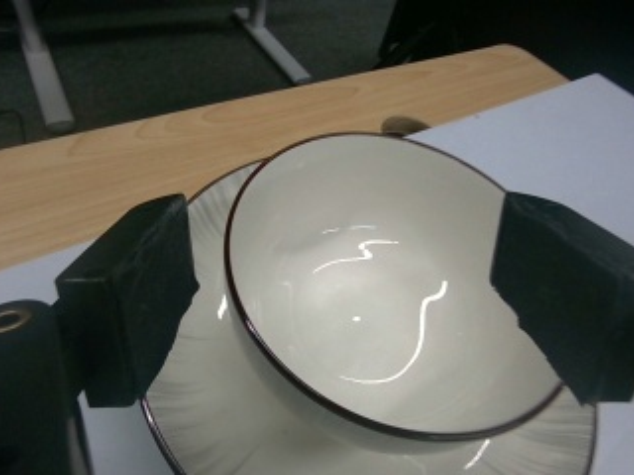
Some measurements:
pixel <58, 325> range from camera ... 6.7 cm
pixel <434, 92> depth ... 38.5 cm
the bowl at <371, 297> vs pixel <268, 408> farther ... The bowl at <371, 297>
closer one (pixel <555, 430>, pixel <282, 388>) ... Pixel <282, 388>
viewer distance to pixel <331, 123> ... 32.7 cm
